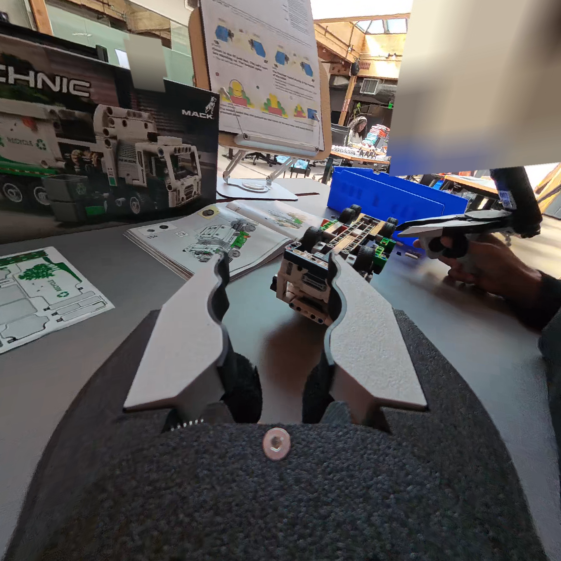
(1) Guess how far the lego truck @ (x=313, y=270) is from the lens.
Options: 4.5 cm | 9.3 cm | 40.4 cm | 19.4 cm
Solution: 19.4 cm
(2) Please tell me the depth of the table @ (x=462, y=330) as seen from the camera.
Options: 30.7 cm | 45.8 cm
Solution: 30.7 cm
(3) Is the spot at pixel (x=334, y=323) out past 20 cm from the camera?
Options: Yes | No
Solution: No
(4) What distance separates the spot at pixel (x=150, y=274) from the camera?
Options: 114.6 cm | 13.6 cm | 27.6 cm | 56.3 cm
Solution: 27.6 cm
(5) Could you figure out which of the spot at pixel (x=293, y=330) and the spot at pixel (x=16, y=20) is farther away?
Options: the spot at pixel (x=16, y=20) | the spot at pixel (x=293, y=330)
Solution: the spot at pixel (x=16, y=20)
(6) Which one is deeper in the image, the spot at pixel (x=158, y=183) or the spot at pixel (x=176, y=394)?
Options: the spot at pixel (x=176, y=394) | the spot at pixel (x=158, y=183)
Solution: the spot at pixel (x=158, y=183)
(7) Say the depth of the spot at pixel (x=149, y=509).
Options: 4.1 cm | 11.9 cm | 7.0 cm
Solution: 4.1 cm
